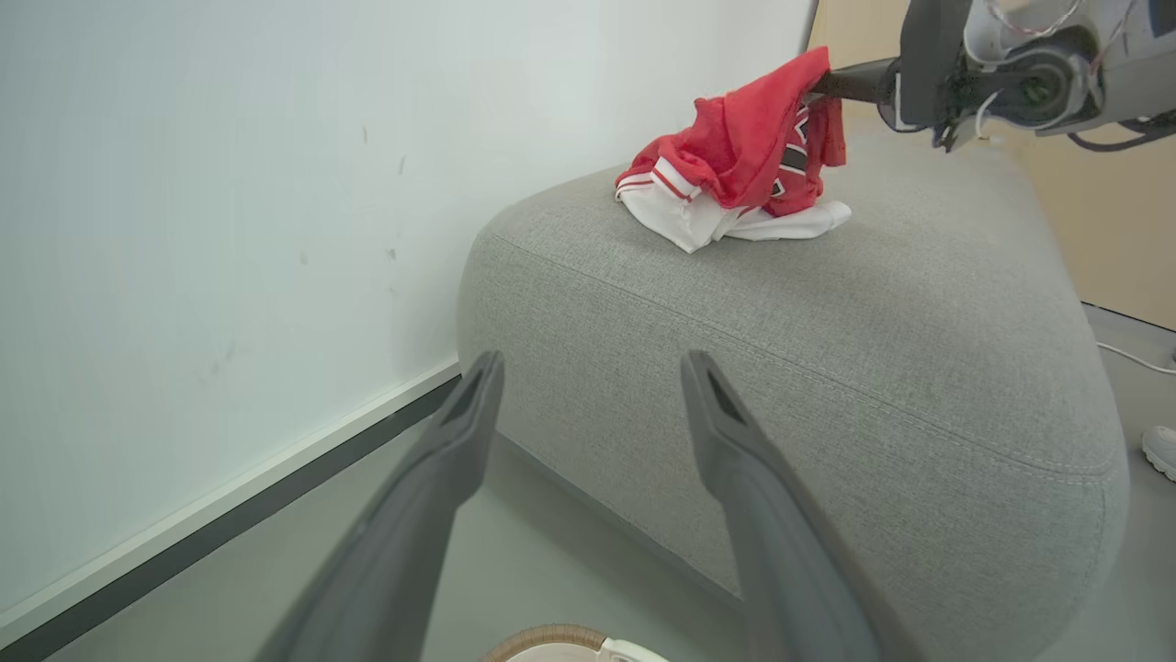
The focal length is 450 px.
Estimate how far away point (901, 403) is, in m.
0.271
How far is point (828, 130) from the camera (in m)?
0.312
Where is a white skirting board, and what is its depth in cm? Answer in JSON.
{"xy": [173, 531], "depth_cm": 41.6}
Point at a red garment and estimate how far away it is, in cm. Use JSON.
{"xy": [753, 150], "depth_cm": 30.5}
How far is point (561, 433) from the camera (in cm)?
41.9
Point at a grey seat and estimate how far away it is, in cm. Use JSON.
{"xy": [896, 336], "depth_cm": 29.3}
